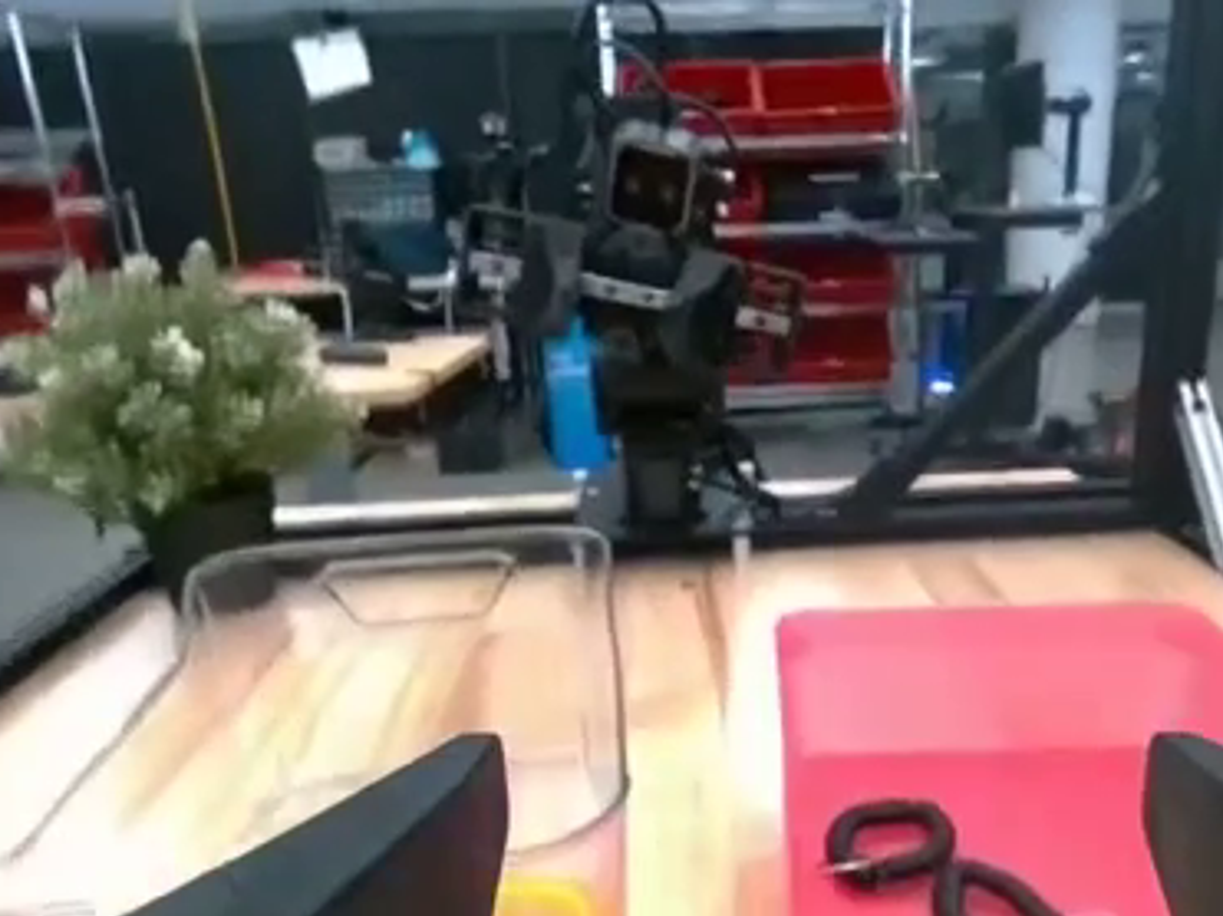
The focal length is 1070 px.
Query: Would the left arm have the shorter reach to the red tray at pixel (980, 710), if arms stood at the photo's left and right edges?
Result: No.
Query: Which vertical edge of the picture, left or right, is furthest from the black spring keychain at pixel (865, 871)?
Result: Left.
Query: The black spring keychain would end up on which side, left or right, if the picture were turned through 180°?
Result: Left.
